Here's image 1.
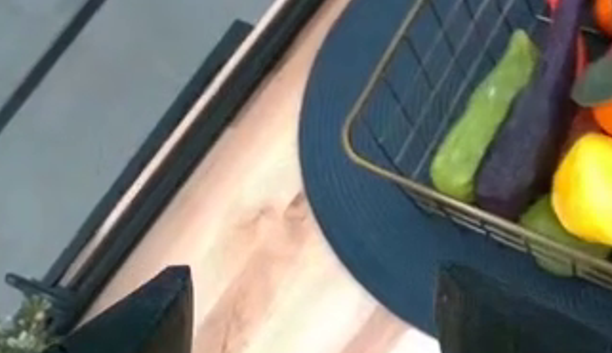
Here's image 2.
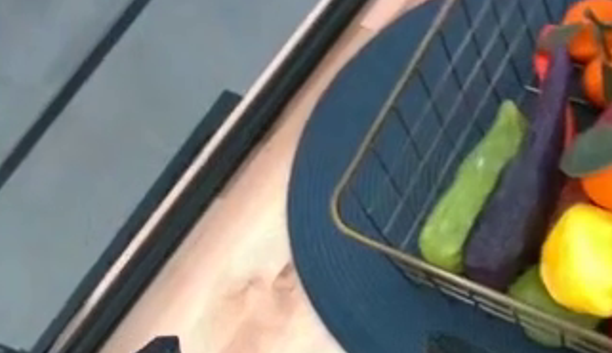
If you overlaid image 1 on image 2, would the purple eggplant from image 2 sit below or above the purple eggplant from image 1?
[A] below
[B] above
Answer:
A
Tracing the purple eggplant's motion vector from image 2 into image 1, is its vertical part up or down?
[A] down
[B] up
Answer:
B
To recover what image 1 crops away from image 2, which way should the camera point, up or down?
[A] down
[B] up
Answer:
B
